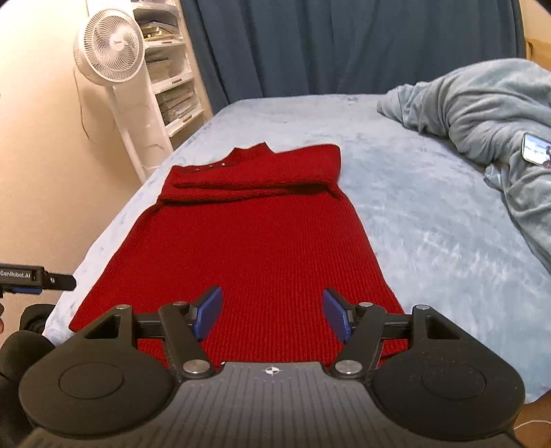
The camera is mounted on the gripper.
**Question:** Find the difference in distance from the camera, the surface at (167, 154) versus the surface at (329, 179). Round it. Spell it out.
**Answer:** Sixty-four centimetres.

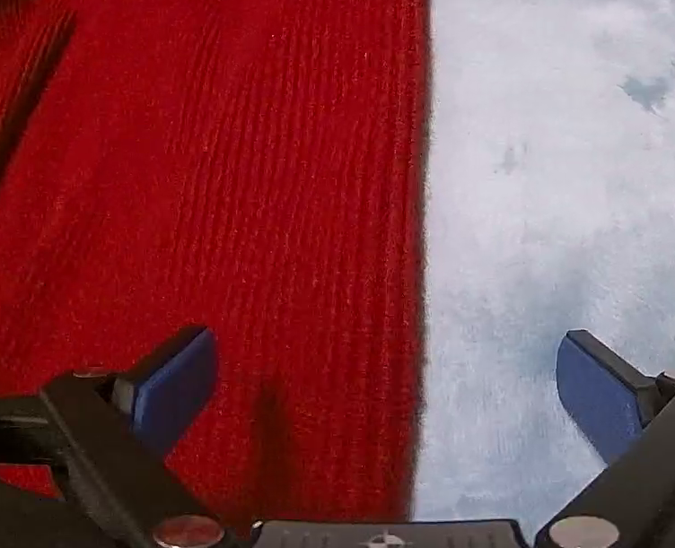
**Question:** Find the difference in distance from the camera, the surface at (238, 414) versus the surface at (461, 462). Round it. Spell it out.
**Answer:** Three centimetres.

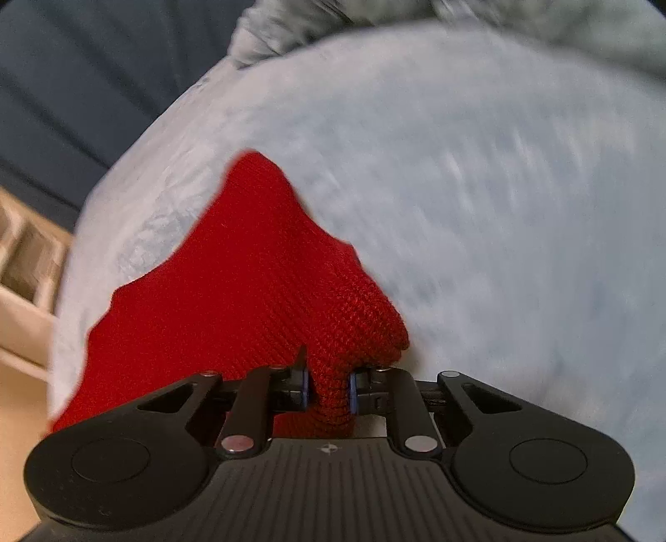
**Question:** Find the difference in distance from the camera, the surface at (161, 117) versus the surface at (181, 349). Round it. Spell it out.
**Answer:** Seventy-one centimetres.

